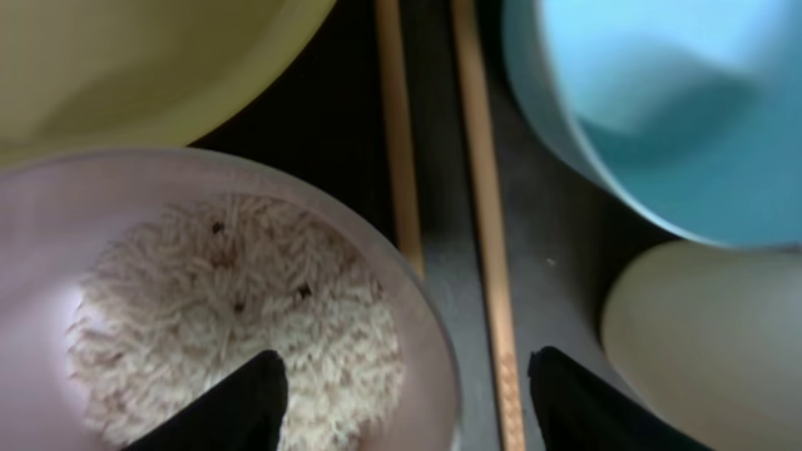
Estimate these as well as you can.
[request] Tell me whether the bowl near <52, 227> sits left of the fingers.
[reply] Yes
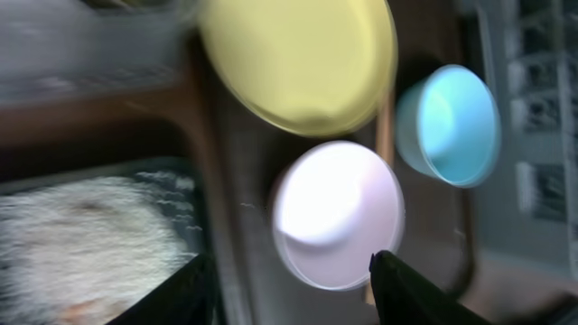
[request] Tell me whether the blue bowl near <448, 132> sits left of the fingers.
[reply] No
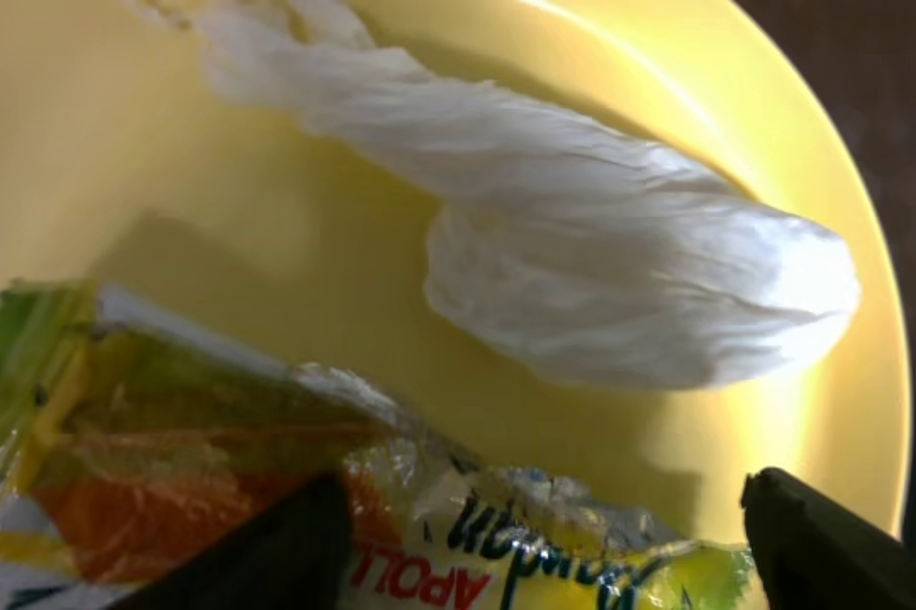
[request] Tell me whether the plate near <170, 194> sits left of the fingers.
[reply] Yes
